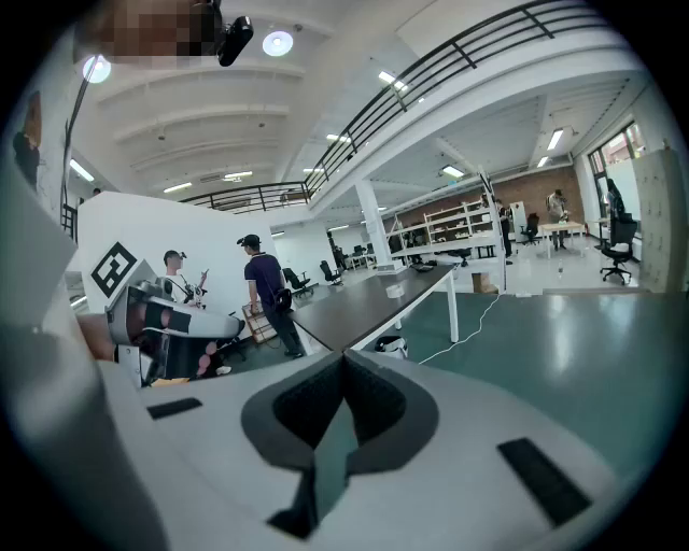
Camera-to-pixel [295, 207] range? It's 484 cm away.
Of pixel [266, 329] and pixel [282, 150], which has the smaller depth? The closer one is pixel [266, 329].
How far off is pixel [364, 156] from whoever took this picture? Close to 267 cm.
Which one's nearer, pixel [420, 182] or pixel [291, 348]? Pixel [291, 348] is the nearer one.
